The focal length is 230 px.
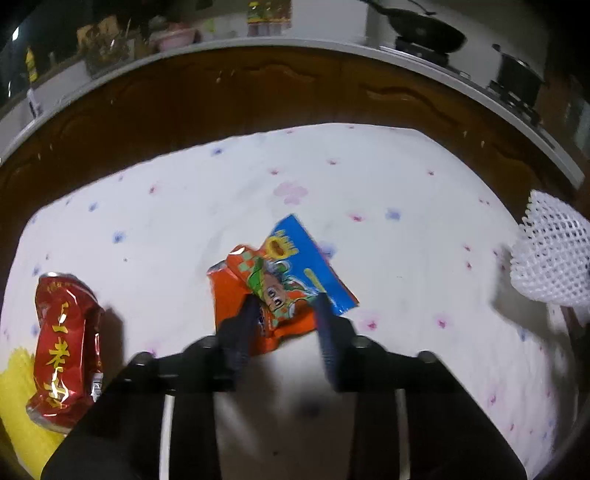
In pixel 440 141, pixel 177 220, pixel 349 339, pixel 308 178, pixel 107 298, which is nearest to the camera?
pixel 349 339

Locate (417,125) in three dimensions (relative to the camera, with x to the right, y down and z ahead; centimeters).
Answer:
(40.7, -35.5, 53.6)

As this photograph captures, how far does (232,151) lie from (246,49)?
2.376 feet

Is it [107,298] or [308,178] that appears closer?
[107,298]

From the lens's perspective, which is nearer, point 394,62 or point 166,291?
point 166,291

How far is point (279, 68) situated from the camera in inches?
24.40

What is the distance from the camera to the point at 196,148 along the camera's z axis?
239 millimetres

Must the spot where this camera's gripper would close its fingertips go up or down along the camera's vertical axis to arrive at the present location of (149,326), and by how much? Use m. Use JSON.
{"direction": "down", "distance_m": 0.018}

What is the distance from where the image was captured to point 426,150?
25.2 cm

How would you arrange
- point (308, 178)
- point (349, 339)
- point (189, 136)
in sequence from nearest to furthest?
point (349, 339)
point (308, 178)
point (189, 136)

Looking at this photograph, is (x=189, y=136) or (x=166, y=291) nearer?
(x=166, y=291)

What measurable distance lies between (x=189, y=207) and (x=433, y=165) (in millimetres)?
277

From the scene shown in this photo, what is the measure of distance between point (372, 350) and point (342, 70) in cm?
74.7

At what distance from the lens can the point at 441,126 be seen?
49.0cm

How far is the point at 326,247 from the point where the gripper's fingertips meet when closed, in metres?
0.05

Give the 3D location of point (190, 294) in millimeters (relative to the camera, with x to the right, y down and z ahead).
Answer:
(-60, 33, 134)

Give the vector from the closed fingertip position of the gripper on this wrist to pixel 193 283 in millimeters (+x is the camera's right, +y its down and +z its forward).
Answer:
(-59, -8, 8)

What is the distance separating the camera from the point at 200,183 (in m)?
0.20

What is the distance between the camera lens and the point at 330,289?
125 mm

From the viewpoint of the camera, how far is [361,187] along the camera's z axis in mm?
198

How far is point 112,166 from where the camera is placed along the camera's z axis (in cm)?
83.2

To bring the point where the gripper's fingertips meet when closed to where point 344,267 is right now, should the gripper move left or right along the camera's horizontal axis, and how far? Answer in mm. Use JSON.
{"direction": "right", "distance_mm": 41}

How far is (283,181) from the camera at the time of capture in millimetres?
199

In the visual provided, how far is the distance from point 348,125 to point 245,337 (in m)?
0.29

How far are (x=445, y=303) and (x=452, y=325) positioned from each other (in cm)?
1.8

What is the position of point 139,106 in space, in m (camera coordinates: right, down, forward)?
(-0.708, -0.665, 0.804)

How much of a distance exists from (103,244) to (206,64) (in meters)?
0.96
